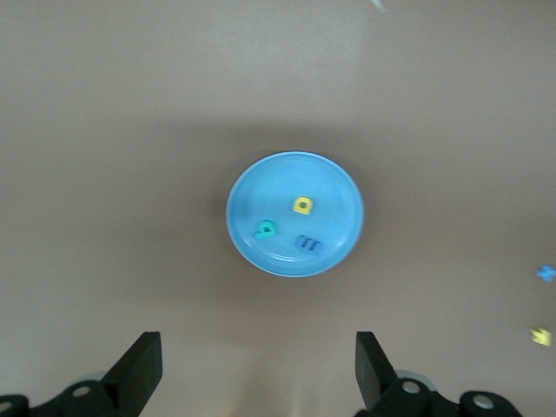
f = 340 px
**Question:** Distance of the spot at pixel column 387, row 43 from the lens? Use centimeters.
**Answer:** 43.4 centimeters

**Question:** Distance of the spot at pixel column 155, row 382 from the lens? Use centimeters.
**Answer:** 14.3 centimeters

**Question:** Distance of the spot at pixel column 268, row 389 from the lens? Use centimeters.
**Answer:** 64.9 centimeters

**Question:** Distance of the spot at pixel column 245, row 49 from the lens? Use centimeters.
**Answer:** 43.5 centimeters

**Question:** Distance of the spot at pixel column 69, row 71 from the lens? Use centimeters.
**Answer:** 44.2 centimeters

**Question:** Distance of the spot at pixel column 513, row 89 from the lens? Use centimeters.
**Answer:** 45.5 centimeters

